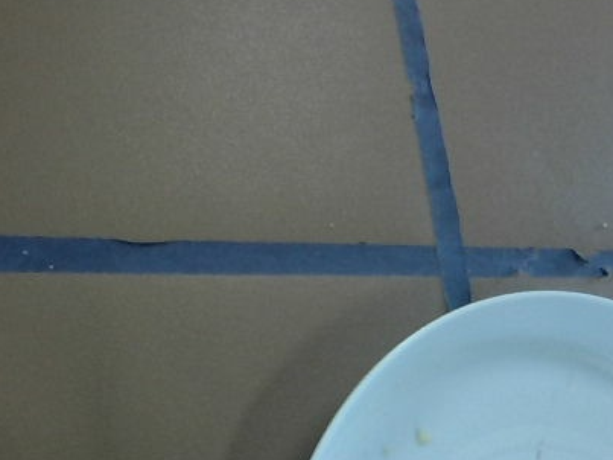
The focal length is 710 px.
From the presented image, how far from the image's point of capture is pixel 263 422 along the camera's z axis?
0.18 m

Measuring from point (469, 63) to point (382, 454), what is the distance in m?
0.14

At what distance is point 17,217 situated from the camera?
0.18 meters

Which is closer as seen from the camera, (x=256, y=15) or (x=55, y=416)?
(x=55, y=416)

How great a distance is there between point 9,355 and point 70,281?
24 millimetres

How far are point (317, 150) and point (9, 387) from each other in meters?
0.11

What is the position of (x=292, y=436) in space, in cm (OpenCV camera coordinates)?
(-0.4, 5.4, 18.4)

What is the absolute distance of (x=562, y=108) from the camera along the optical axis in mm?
262

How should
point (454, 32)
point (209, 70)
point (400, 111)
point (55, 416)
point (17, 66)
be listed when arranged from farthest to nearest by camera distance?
point (454, 32) > point (400, 111) > point (209, 70) > point (17, 66) > point (55, 416)

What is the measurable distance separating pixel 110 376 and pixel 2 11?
0.11 m

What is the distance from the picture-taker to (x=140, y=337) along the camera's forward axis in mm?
177

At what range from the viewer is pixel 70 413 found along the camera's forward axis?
0.16 meters

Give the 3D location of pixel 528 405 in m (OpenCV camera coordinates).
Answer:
(0.064, 0.051, 0.210)

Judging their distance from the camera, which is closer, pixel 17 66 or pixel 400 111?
pixel 17 66

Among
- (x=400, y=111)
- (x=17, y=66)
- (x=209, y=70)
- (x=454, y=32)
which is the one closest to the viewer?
(x=17, y=66)

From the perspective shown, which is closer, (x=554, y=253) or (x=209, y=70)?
(x=209, y=70)

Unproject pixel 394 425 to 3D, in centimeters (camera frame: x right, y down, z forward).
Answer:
(2.3, 5.2, 18.9)

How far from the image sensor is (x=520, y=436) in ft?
0.68

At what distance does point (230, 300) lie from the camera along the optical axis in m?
0.19

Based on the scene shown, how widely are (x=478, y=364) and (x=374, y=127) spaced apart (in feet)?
0.26

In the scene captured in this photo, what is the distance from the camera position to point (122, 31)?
206 mm

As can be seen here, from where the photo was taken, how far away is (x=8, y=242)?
17.3 cm

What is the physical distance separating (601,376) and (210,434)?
0.403 ft
